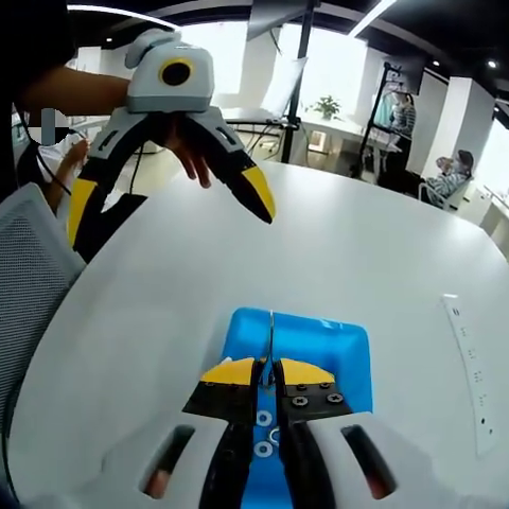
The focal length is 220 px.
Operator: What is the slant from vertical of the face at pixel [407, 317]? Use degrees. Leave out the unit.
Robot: 90
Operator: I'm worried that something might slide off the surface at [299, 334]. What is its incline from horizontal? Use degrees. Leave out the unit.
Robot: 81
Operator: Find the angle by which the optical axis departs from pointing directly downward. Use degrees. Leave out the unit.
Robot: 48
